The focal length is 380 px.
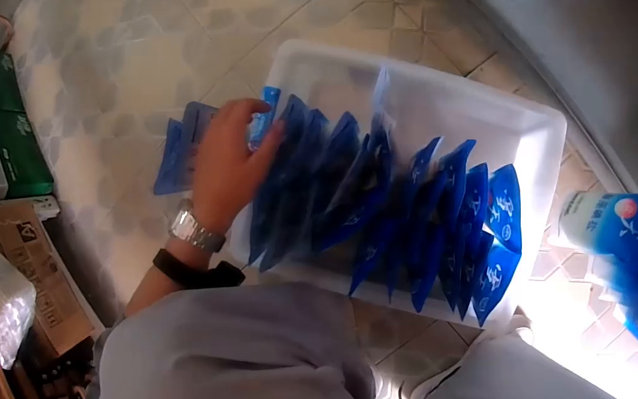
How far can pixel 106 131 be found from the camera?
0.741m

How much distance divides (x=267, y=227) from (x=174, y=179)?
5.95 inches

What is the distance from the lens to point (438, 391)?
1.818 feet

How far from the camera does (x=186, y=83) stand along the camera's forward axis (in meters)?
0.692

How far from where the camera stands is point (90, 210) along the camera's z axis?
76.1 centimetres

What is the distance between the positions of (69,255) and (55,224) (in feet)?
0.274

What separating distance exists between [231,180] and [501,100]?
39.1 centimetres

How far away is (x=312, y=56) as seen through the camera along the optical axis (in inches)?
20.79

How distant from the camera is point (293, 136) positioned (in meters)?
0.490

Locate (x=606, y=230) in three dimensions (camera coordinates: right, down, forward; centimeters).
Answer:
(30.8, 3.2, 32.1)

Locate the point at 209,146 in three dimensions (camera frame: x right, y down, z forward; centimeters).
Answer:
(-11.7, -5.5, 38.8)

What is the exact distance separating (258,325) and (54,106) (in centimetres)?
85.1

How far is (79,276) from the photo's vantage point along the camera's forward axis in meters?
0.782

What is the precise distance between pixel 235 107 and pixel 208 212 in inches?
4.48

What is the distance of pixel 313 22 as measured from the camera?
637 millimetres

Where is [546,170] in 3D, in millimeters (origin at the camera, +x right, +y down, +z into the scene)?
(314, -44, 457)

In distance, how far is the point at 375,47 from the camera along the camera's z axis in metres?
0.620
